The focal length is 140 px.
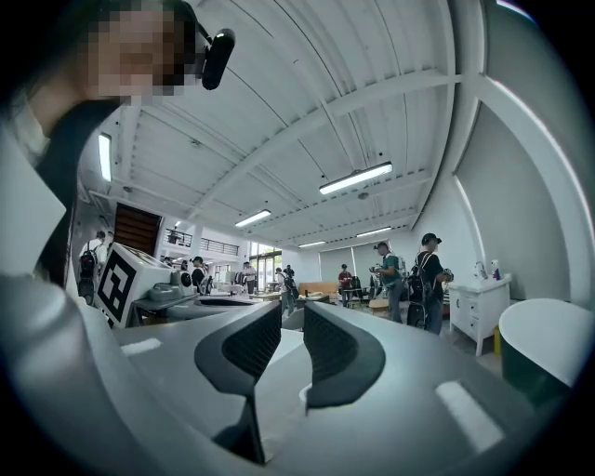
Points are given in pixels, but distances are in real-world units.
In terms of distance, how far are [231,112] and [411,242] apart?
6100 millimetres

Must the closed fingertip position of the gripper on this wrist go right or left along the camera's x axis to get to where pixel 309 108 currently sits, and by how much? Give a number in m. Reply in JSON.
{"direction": "right", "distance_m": 0.170}

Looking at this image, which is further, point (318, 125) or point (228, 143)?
point (228, 143)

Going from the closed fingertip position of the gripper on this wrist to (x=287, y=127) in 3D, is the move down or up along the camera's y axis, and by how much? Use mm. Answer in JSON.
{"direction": "up", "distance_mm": 1362}

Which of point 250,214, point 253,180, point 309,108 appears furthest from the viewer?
point 250,214

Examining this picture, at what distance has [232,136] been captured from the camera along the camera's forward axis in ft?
5.087

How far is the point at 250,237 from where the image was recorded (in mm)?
4554

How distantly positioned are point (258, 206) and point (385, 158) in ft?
9.408

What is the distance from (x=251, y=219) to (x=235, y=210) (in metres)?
0.613

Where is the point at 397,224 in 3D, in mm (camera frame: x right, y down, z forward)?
(3636, -352, 4329)

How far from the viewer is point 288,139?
1.490 metres

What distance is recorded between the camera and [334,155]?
6.417 feet

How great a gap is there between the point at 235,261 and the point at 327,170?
4877 mm

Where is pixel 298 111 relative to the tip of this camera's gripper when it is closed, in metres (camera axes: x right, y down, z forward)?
(0.054, -1.476, 1.205)

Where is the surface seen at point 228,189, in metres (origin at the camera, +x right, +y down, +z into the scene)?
(-1.348, -0.917, 2.619)

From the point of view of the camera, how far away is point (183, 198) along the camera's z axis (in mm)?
2711

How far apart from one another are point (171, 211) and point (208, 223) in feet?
3.656

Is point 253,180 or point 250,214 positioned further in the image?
point 250,214

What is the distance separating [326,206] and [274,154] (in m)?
1.727

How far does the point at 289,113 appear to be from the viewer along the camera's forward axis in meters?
1.341

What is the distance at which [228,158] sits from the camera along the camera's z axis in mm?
1899

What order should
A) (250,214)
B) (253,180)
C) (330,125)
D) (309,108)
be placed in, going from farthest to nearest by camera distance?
(250,214), (253,180), (330,125), (309,108)

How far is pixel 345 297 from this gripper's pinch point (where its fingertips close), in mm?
5172

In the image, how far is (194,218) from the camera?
11.472 ft

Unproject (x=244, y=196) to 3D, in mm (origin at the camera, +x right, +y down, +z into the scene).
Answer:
(-1095, -832, 2936)

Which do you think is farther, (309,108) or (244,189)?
(244,189)

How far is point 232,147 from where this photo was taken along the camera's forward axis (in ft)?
5.653
